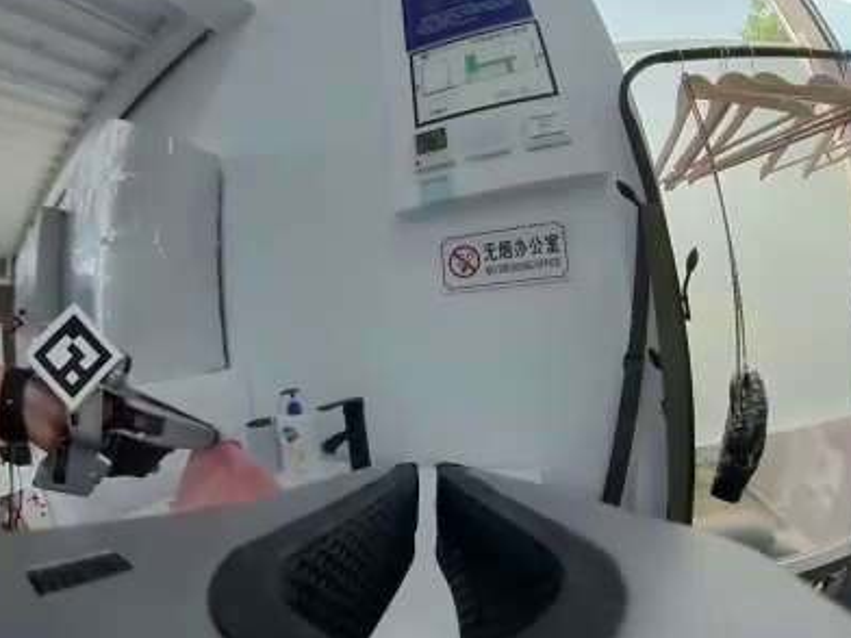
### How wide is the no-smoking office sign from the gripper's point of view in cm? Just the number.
10.9

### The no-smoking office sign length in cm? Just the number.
25.5

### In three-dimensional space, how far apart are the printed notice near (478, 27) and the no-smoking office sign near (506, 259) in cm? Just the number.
54.6

